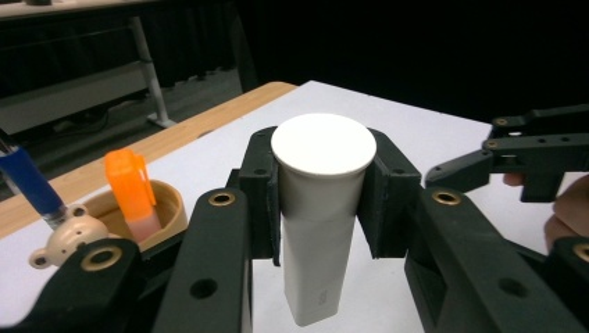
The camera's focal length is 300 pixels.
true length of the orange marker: 5.6 cm
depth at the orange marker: 16.3 cm
